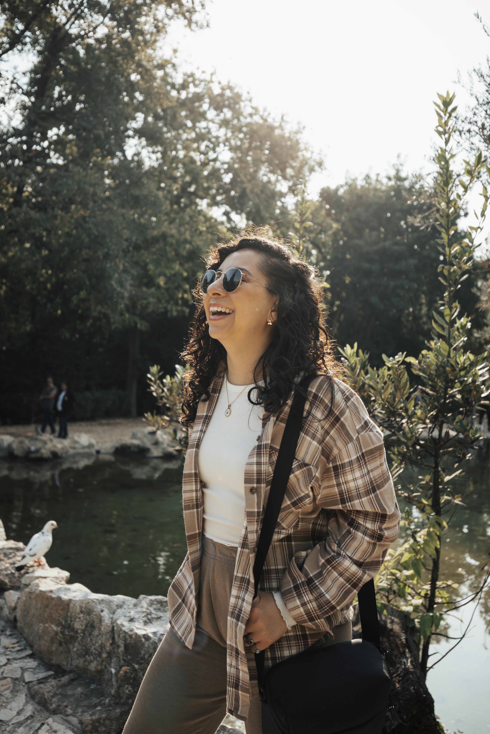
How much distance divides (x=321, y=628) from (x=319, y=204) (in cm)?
2624

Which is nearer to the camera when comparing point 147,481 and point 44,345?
point 147,481

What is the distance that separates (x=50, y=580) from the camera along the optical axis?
392cm

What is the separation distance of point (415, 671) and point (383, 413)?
1364 millimetres

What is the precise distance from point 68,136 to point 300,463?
48.3 feet

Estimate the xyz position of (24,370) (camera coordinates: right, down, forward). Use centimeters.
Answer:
(-762, 11, 1867)

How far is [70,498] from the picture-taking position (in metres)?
9.30

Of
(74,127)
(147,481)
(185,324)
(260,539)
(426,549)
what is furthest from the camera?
(185,324)

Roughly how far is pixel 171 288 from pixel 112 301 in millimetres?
4117

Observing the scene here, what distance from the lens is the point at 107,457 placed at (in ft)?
45.4

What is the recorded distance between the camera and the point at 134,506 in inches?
350

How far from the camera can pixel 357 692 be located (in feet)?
4.61

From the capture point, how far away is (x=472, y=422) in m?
2.97

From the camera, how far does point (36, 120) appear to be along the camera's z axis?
1315 cm

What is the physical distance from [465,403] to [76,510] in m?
7.07

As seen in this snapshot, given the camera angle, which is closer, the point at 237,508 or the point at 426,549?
the point at 237,508

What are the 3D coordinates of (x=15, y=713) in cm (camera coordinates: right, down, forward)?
(-121, 183, 285)

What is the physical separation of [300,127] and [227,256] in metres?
20.7

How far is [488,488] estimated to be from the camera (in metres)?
10.1

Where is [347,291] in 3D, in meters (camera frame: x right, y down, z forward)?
(5.01, -3.67, 26.34)

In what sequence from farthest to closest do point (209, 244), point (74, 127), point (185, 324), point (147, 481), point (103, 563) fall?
point (185, 324) → point (209, 244) → point (74, 127) → point (147, 481) → point (103, 563)

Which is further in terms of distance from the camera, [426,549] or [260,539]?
[426,549]

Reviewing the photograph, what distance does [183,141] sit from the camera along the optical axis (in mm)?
17281
